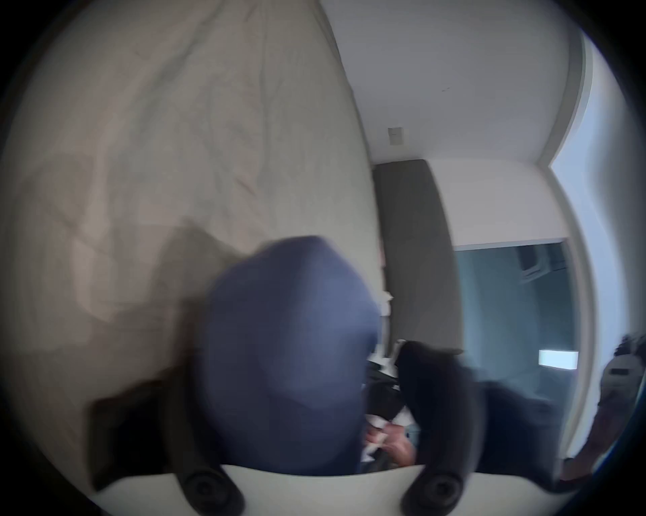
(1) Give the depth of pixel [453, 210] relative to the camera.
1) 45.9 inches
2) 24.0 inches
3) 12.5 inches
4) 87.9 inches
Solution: 1
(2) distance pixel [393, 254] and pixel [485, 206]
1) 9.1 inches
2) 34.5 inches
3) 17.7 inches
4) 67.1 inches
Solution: 2
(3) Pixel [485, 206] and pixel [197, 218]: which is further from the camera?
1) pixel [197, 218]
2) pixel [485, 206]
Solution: 2
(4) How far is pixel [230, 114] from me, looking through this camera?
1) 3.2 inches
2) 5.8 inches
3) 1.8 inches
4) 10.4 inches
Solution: 1
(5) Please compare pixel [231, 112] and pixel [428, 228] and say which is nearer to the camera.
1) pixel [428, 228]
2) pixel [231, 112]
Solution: 2
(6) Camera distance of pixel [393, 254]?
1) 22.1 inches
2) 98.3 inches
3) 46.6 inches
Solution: 3
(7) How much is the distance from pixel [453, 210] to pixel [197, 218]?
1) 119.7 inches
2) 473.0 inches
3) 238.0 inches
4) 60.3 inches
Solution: 4
